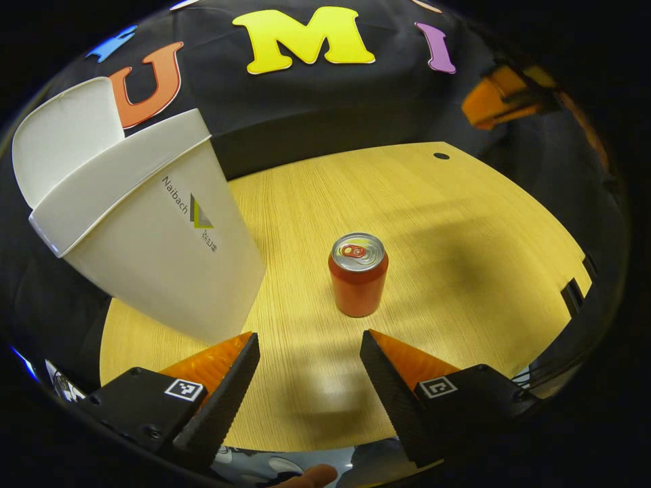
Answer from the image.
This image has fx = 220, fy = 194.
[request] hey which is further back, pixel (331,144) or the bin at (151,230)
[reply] pixel (331,144)
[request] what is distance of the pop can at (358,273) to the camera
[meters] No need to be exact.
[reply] 0.19 meters
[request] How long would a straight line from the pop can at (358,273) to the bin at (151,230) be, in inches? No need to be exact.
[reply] 7 inches
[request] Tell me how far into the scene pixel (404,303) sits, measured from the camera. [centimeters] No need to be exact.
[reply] 26 centimeters
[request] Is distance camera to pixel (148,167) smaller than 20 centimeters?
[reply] yes
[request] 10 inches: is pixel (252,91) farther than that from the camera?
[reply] yes
